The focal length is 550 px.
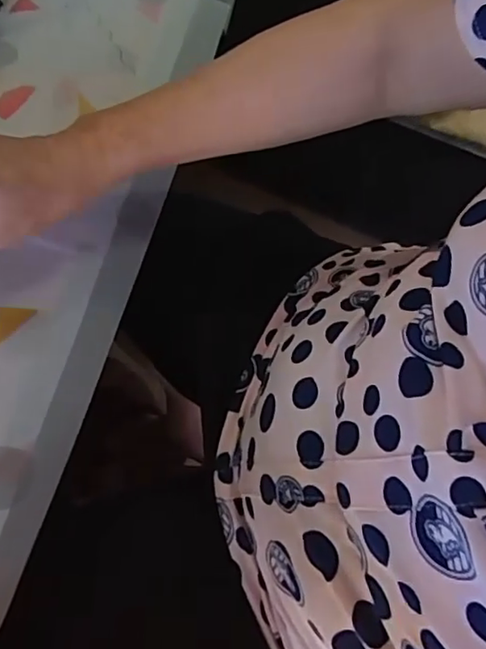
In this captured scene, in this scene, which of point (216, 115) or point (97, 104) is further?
point (97, 104)

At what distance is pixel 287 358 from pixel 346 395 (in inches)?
2.24

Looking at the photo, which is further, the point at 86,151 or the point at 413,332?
the point at 86,151

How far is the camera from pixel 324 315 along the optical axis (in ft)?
1.16

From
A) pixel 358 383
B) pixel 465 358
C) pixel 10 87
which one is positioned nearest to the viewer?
pixel 465 358

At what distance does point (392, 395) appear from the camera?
273 millimetres

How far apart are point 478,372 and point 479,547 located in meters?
0.07

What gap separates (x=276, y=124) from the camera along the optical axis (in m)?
0.34

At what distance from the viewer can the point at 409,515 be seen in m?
0.26

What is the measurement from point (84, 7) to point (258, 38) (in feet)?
0.69

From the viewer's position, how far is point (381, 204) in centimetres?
85.4

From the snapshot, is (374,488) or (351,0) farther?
(351,0)

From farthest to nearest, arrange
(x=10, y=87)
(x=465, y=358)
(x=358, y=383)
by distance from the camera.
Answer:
(x=10, y=87), (x=358, y=383), (x=465, y=358)

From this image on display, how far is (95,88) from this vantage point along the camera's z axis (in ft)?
1.33

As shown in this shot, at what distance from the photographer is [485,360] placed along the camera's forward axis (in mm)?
251

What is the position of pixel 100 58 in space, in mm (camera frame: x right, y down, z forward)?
(-119, -222, 418)

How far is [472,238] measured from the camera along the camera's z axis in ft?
0.87

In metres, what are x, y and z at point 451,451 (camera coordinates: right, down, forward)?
(0.083, 0.049, 0.240)

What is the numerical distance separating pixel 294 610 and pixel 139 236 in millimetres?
248

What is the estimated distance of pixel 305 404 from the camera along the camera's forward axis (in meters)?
0.32

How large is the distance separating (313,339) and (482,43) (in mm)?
186

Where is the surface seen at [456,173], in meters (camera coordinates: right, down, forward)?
(0.316, -0.228, 0.815)

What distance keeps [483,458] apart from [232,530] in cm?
19.2
